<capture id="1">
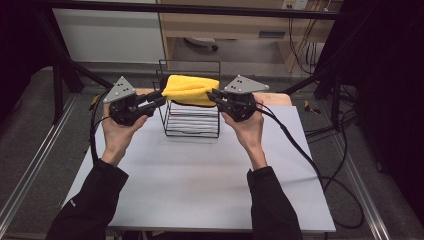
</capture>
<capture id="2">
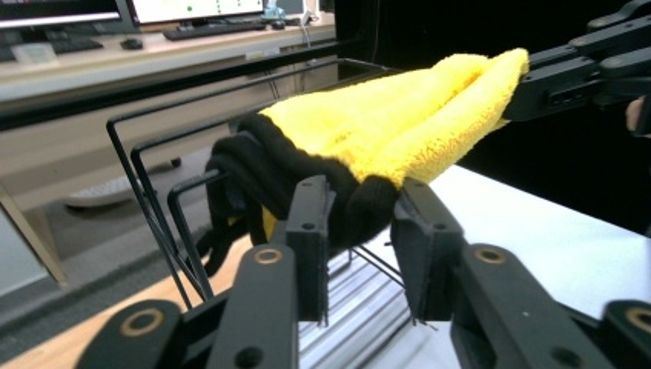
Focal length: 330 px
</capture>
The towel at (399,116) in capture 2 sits 13.7 centimeters from the camera.
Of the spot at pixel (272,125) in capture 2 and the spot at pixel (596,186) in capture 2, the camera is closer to the spot at pixel (272,125) in capture 2.
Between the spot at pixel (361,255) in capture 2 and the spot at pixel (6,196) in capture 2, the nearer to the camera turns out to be the spot at pixel (361,255) in capture 2.
